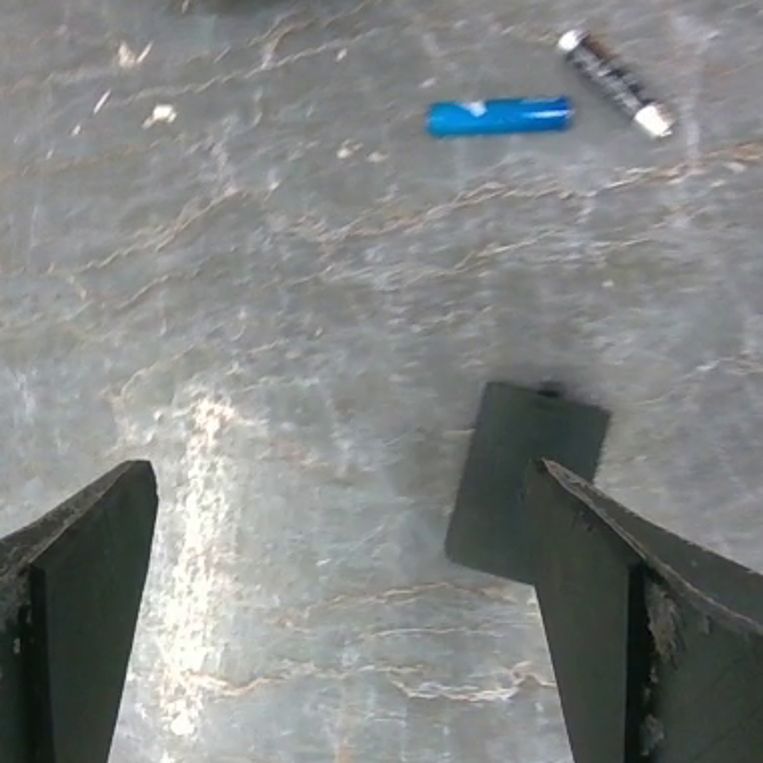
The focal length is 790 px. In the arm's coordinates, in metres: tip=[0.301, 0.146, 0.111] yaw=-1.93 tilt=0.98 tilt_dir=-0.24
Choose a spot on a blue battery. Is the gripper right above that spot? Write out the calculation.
Blue battery: pixel (499, 115)
Spot straight below the gripper: (392, 466)
Gap right in the image ~ 0.036 m
Gap up in the image ~ 0.106 m
Image right, in the arm's axes = (cos(yaw), sin(yaw)) = (cos(-1.93), sin(-1.93)) = (-0.352, -0.936)
Image up, in the arm's axes = (-sin(yaw), cos(yaw)) = (0.936, -0.352)
Move = gap right * image right + gap up * image up = 0.036 * (-0.352, -0.936) + 0.106 * (0.936, -0.352) = (0.087, -0.071) m
Target = tip + move = (0.301, 0.146) + (0.087, -0.071) = (0.388, 0.075) m
Length of the move = sqrt(0.087**2 + (-0.071)**2) = 0.112 m
Lined up (within 0.02 m)? 0.112 >= 0.02, so no
